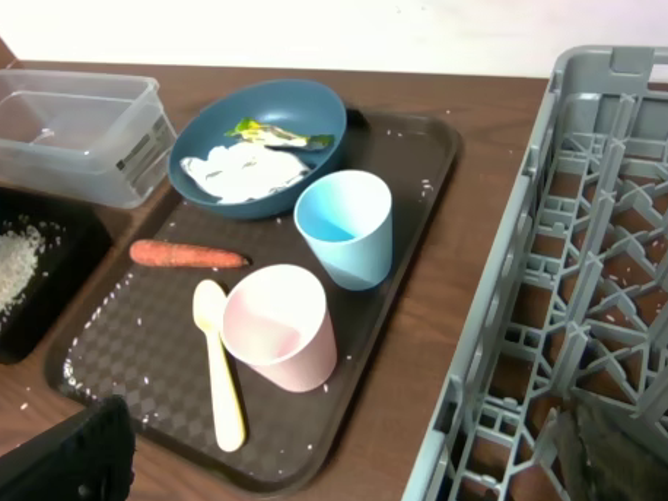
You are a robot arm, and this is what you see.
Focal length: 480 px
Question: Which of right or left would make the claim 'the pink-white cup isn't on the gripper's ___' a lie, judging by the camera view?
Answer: left

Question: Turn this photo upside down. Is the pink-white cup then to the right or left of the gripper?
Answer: right

